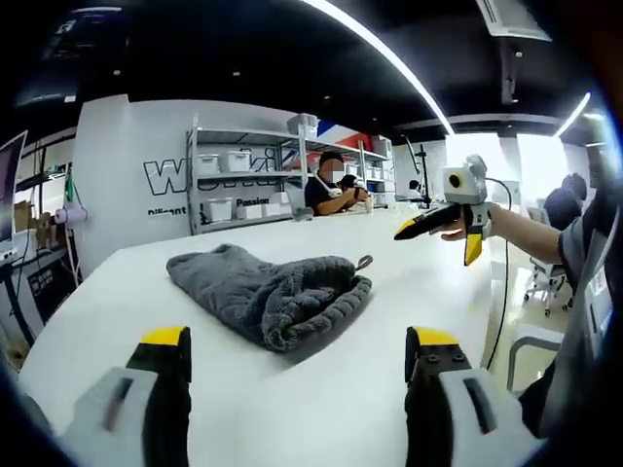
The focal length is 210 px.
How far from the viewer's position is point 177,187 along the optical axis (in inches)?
97.41

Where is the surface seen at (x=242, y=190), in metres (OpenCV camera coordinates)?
(-1.054, -0.771, 3.235)

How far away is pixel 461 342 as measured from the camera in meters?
0.137

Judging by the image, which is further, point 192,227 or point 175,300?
point 192,227

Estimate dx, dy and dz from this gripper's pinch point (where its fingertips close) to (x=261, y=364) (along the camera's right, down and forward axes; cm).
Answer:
(-3.8, 6.3, 3.0)

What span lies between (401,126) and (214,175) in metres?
5.613

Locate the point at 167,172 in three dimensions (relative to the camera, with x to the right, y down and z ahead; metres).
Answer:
(-1.969, -0.911, 2.336)

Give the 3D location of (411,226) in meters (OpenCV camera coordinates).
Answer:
(0.186, -0.019, 0.333)

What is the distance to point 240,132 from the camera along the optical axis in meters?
2.490

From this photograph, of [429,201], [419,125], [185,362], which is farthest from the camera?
[419,125]

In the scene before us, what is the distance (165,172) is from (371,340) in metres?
3.131

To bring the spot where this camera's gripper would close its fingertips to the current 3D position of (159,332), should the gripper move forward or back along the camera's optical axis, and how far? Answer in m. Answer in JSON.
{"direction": "back", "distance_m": 0.042}

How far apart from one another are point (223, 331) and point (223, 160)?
260.6 cm

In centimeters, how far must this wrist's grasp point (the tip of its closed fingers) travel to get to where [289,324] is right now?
5.4

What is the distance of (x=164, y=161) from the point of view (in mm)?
2276

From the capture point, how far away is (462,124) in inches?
156.73

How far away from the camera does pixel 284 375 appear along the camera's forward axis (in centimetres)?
14.1

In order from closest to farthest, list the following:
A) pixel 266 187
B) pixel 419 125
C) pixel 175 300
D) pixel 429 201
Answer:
pixel 175 300 < pixel 429 201 < pixel 266 187 < pixel 419 125

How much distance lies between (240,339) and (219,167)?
2682 millimetres

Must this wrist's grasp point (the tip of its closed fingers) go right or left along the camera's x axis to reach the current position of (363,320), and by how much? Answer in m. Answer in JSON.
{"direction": "right", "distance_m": 0.067}

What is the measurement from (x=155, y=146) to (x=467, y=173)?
3273 millimetres

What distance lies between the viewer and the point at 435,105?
2946mm

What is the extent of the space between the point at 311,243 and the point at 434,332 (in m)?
0.568

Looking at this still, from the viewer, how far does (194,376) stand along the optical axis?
12.9 cm

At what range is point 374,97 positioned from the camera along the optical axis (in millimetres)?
3578

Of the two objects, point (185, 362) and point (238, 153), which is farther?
point (238, 153)

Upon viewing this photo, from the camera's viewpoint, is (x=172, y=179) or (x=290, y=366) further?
(x=172, y=179)
